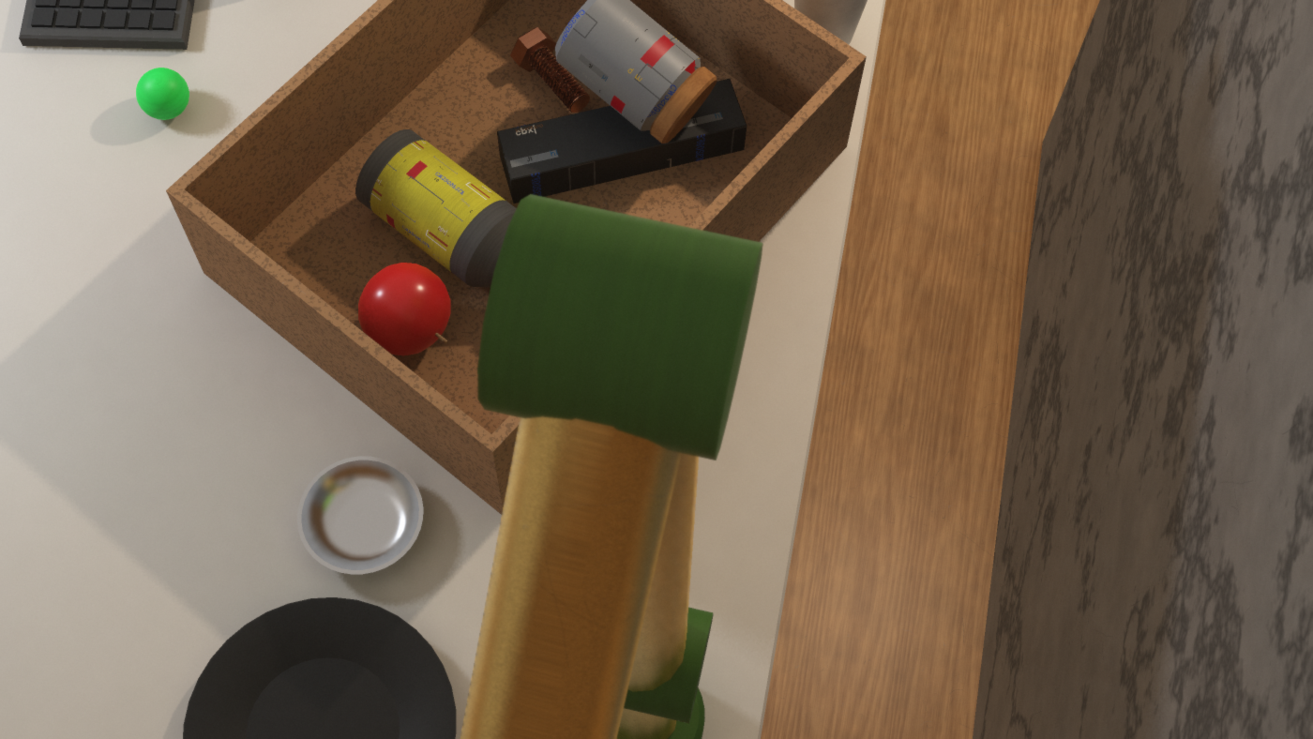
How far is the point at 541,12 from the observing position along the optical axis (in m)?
1.402

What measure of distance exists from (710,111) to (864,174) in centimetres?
114.8

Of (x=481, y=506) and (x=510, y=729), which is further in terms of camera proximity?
(x=481, y=506)

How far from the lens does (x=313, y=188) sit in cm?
132.9

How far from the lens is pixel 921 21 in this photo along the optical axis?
2.553 metres

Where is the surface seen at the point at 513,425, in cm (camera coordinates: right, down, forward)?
(-9.2, 3.6, 112.2)

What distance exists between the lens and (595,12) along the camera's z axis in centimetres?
125.5

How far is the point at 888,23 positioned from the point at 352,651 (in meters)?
1.636

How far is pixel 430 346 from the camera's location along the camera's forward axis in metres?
1.275

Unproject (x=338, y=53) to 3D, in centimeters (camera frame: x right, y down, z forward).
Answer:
(-22.8, -22.6, 124.6)

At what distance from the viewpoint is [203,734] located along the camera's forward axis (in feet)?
3.744

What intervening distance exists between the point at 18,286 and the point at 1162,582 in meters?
0.885

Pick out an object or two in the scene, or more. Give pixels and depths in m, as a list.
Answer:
- bolt (545, 65): 1.353 m
- bowl (360, 515): 1.217 m

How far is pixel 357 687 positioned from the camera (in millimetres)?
1165

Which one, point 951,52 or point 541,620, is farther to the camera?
point 951,52

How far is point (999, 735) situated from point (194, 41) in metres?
1.131

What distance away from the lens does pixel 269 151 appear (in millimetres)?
1252

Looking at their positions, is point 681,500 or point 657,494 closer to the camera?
point 657,494
